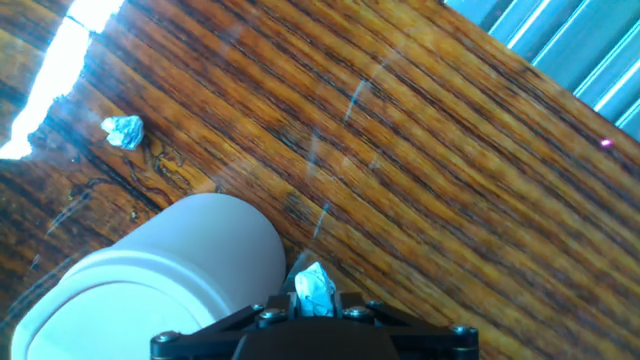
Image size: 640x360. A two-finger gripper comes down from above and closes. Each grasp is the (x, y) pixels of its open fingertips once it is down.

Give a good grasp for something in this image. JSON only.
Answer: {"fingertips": [[116, 102], [140, 159]]}

